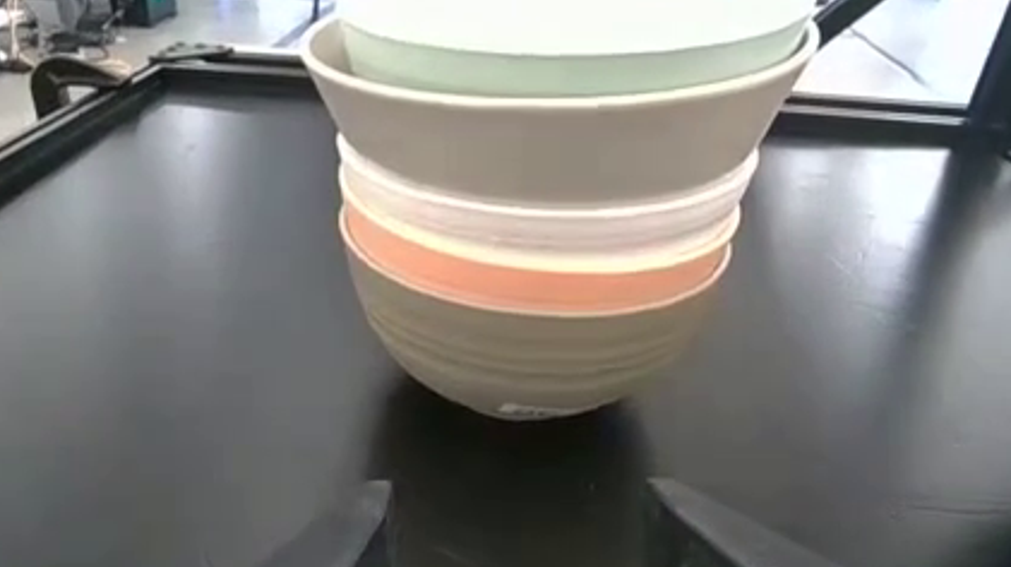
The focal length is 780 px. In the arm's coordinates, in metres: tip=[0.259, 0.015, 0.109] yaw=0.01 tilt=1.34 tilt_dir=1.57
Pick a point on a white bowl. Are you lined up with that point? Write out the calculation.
White bowl: pixel (522, 20)
Going straight down, the gripper lands: below the image
Gap right in the image ≈ 0.013 m
Gap up in the image ≈ 0.245 m
Image right, in the arm's axes = (cos(yaw), sin(yaw)) = (cos(0.01), sin(0.01)) = (1.000, 0.010)
Image up, in the arm's axes = (-sin(yaw), cos(yaw)) = (-0.010, 1.000)
Move = gap right * image right + gap up * image up = 0.013 * (1.000, 0.010) + 0.245 * (-0.010, 1.000) = (0.011, 0.245) m
New position = tip + move = (0.259, 0.015) + (0.011, 0.245) = (0.270, 0.260) m
Length of the move = sqrt(0.011^2 + 0.245^2) = 0.245 m
Lined up (within 0.02 m)? 0.245 >= 0.02, so no
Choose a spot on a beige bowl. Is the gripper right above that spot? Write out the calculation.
Beige bowl: pixel (606, 150)
Going straight down, the gripper lands: below the image
Gap right in the image ≈ 0.030 m
Gap up in the image ≈ 0.130 m
Image right, in the arm's axes = (cos(yaw), sin(yaw)) = (cos(0.01), sin(0.01)) = (1.000, 0.010)
Image up, in the arm's axes = (-sin(yaw), cos(yaw)) = (-0.010, 1.000)
Move = gap right * image right + gap up * image up = 0.030 * (1.000, 0.010) + 0.130 * (-0.010, 1.000) = (0.029, 0.130) m
New position = tip + move = (0.259, 0.015) + (0.029, 0.130) = (0.288, 0.145) m
Length of the move = sqrt(0.029^2 + 0.130^2) = 0.133 m
Lined up (within 0.02 m)? 0.133 >= 0.02, so no
